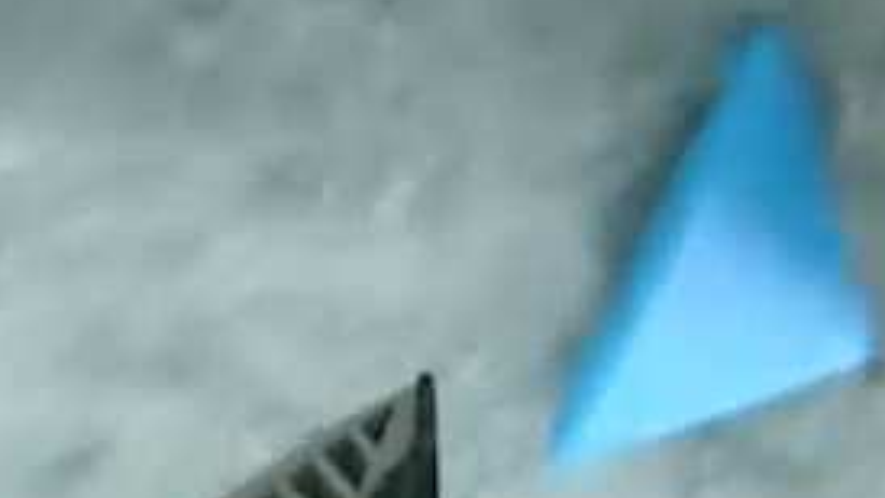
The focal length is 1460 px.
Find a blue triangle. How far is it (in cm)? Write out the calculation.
Pixel: (744, 308)
Opposite edges: (643, 234), (870, 351)
Size in the image = √((870 − 643)² + (351 − 234)²) = 255 px
Physical size ≈ 2.7 cm
Distance from the camera = focal length × physical size ÷ size in the image = 1460 × 2.7 ÷ 255 = 15.5 cm
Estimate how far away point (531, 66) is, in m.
0.138
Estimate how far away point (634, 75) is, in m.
0.140
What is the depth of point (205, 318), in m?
0.147
